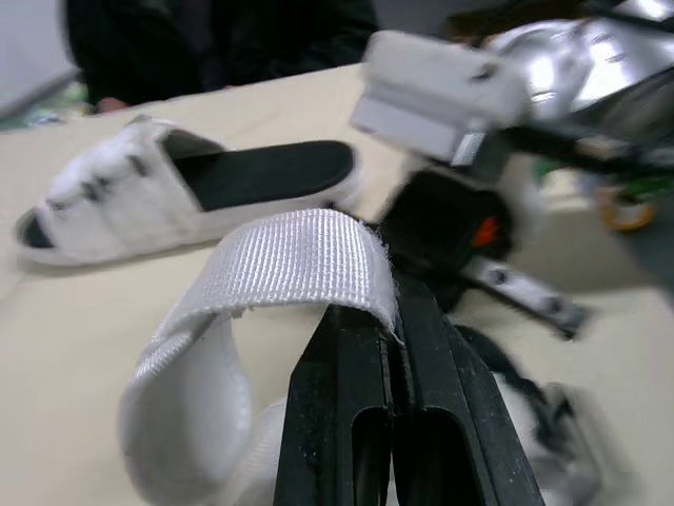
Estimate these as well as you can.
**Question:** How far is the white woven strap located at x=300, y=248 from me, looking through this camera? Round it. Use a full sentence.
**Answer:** The range from the camera to the white woven strap located at x=300, y=248 is 7 cm.

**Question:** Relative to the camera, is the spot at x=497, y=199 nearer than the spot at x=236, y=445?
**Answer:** no

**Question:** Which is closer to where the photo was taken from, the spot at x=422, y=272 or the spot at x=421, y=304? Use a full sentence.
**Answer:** Of the spot at x=421, y=304 and the spot at x=422, y=272, the one nearer the lens is the spot at x=421, y=304.

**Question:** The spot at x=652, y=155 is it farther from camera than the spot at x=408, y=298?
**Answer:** yes

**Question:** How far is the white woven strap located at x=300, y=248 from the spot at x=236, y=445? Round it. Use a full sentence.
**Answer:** The vector from the white woven strap located at x=300, y=248 to the spot at x=236, y=445 has a length of 6 cm.

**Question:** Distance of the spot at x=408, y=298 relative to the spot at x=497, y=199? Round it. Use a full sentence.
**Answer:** The spot at x=408, y=298 lies at a distance from the spot at x=497, y=199 of about 9 cm.

